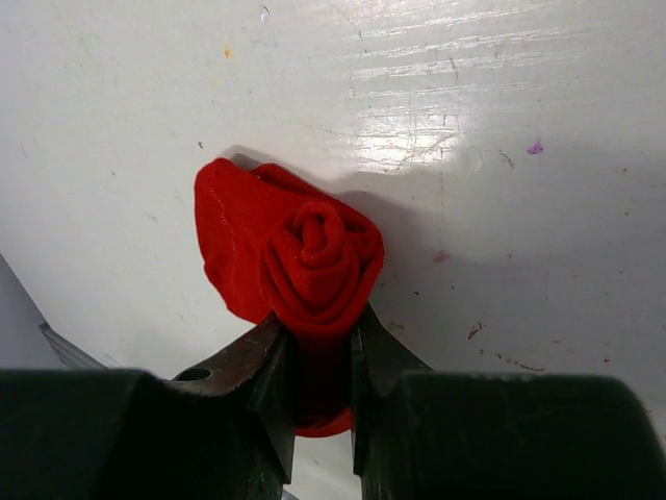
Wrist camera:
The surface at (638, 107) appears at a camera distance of 0.077 m.
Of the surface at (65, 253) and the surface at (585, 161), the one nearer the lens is the surface at (585, 161).
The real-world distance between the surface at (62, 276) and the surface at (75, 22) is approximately 0.303 m.
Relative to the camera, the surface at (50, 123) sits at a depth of 0.233 m.
